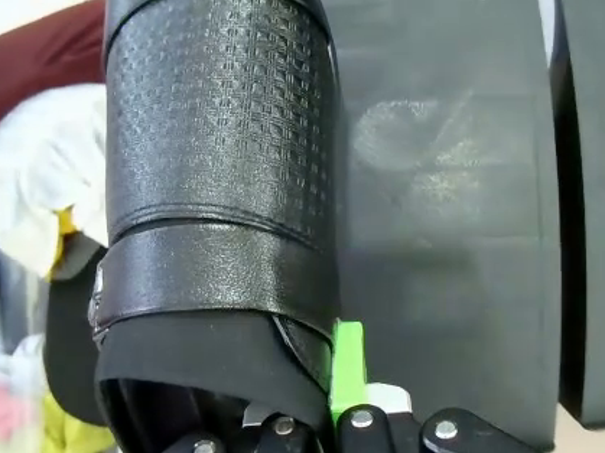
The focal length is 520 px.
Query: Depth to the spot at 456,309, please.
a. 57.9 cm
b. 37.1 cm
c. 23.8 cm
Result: c. 23.8 cm
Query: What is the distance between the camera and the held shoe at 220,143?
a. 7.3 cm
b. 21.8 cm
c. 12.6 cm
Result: c. 12.6 cm
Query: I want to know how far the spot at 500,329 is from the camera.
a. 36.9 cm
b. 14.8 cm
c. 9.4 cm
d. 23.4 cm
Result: d. 23.4 cm
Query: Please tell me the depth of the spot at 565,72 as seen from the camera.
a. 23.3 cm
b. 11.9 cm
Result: a. 23.3 cm
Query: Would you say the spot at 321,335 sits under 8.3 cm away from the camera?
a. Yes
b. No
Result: b. No
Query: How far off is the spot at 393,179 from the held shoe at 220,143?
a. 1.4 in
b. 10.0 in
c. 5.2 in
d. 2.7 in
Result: c. 5.2 in
